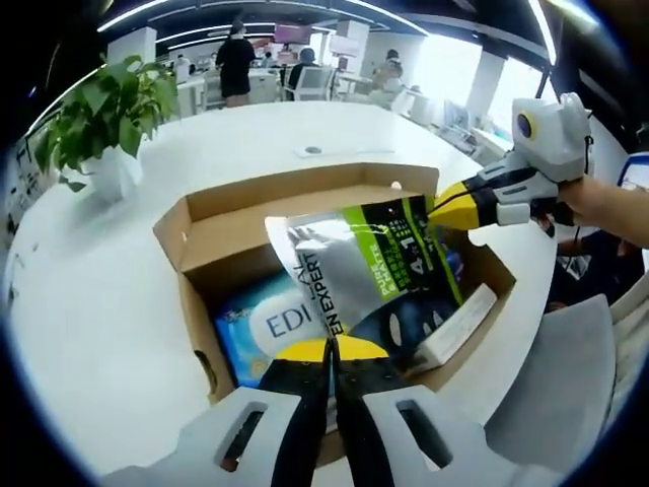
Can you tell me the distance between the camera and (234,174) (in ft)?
1.24

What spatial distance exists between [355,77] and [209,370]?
11.245 feet

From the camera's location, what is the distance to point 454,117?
2.43 meters

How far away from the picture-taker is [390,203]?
18.3 centimetres

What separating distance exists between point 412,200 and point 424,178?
113 mm

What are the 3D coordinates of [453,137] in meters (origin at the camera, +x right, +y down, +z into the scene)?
(1.642, -1.407, 2.311)

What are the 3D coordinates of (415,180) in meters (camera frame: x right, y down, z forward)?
(0.121, -0.090, 0.288)

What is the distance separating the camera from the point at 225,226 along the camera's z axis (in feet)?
0.70

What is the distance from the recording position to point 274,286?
0.18 meters

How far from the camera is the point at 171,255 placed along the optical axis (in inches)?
4.99

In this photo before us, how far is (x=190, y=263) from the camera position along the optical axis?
0.14 meters

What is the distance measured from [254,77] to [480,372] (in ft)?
10.49

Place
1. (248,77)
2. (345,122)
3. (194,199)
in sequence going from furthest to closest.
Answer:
(248,77), (345,122), (194,199)

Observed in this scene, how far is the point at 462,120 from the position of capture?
8.301 feet

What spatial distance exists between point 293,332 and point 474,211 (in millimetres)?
182

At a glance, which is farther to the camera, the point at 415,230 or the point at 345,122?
the point at 345,122

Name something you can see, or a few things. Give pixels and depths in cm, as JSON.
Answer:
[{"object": "blue pack", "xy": [266, 325], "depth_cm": 16.4}, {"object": "pouch", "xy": [375, 266], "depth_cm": 15.3}, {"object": "open box", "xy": [219, 239], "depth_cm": 17.7}]

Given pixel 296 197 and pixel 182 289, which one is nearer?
pixel 182 289
